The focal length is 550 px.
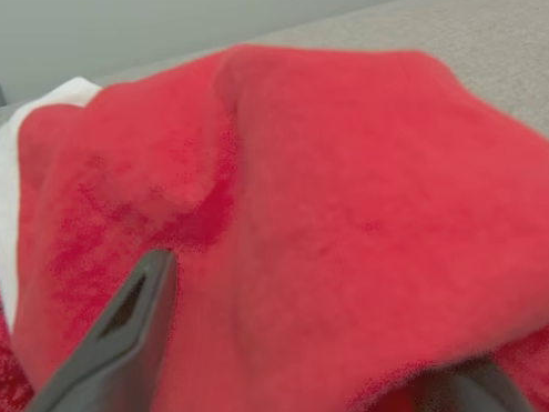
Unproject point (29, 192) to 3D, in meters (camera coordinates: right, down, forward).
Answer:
(-0.059, -0.003, 0.133)

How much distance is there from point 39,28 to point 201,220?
1.838 feet

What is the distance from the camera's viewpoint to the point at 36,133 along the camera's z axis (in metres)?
0.14

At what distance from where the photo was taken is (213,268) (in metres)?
0.10

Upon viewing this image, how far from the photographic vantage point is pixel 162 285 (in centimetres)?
9.5

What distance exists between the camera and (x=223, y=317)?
3.84 inches

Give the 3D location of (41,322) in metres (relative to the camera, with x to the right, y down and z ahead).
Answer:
(-0.050, 0.025, 0.117)

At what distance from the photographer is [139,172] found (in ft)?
0.37

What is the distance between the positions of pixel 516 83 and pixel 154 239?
265 millimetres

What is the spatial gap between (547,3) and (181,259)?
416 mm

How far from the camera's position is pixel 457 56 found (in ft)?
1.11

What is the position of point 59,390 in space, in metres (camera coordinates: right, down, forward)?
(-0.030, 0.025, 0.074)

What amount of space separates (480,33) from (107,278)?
1.091 ft

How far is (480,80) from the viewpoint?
31.1cm

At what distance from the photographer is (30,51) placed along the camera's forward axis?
591 mm

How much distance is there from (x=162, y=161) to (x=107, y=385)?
0.05 m

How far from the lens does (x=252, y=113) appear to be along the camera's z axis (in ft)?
0.35
